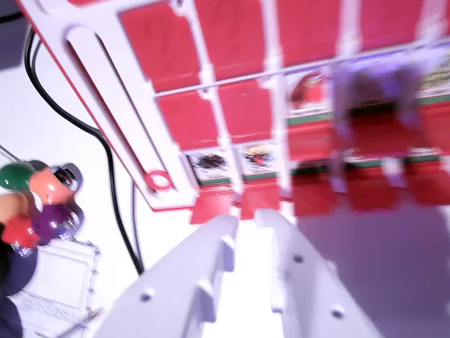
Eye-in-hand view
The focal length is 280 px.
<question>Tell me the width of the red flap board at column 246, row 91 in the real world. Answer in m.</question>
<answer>0.025</answer>
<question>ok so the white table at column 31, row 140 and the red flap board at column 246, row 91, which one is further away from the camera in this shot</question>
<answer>white table</answer>
